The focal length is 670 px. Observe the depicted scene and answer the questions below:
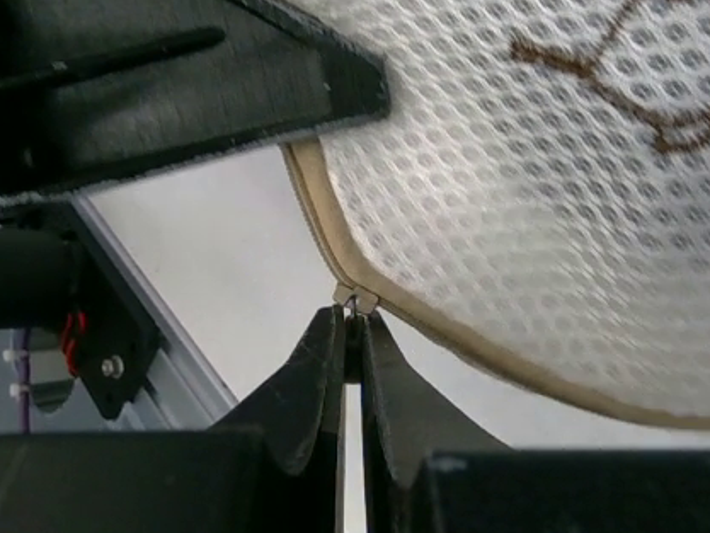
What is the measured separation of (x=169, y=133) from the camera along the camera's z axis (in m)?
0.14

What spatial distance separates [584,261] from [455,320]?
27 millimetres

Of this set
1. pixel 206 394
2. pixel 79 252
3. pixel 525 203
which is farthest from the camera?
pixel 79 252

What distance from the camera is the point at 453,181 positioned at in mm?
129

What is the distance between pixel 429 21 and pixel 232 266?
246mm

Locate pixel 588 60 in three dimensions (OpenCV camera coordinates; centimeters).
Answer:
(3.9, -3.5, 11.1)

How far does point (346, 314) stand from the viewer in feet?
0.46

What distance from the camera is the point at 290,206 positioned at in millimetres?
324

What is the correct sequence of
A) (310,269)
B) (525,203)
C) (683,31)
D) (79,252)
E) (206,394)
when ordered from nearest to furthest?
(683,31), (525,203), (310,269), (206,394), (79,252)

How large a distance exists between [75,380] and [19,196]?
1.120 feet

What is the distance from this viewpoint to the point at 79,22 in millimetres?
131

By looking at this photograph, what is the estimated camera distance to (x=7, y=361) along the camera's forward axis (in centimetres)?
49.6

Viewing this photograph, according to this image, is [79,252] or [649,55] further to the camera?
[79,252]

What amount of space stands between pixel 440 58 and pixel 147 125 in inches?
2.42

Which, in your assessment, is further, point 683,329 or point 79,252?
point 79,252

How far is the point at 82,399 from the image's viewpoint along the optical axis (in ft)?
1.44

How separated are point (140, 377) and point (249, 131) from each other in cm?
28.8

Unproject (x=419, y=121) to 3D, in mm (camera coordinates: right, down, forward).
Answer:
(13, -28, 130)

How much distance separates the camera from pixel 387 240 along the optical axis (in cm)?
13.6

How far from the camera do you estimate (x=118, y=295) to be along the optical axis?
0.40 m

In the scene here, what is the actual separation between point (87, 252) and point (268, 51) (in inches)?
12.84

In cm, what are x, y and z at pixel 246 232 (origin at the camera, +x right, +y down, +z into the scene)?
(-5.6, -1.8, 34.5)

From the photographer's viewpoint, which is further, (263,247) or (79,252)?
(79,252)
